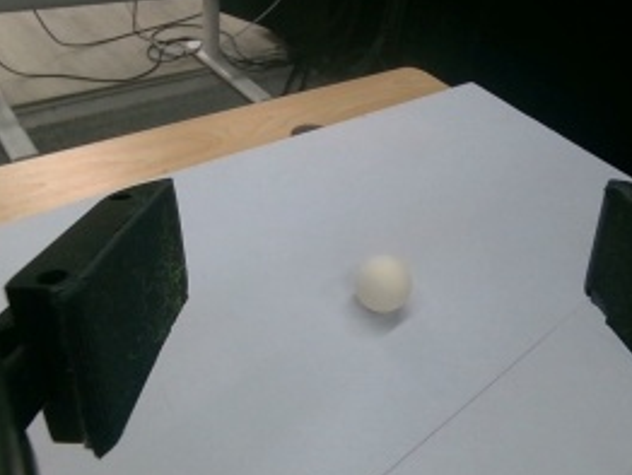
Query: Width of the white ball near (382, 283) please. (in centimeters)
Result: 3.8 centimeters.
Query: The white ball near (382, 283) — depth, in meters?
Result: 0.349 meters.
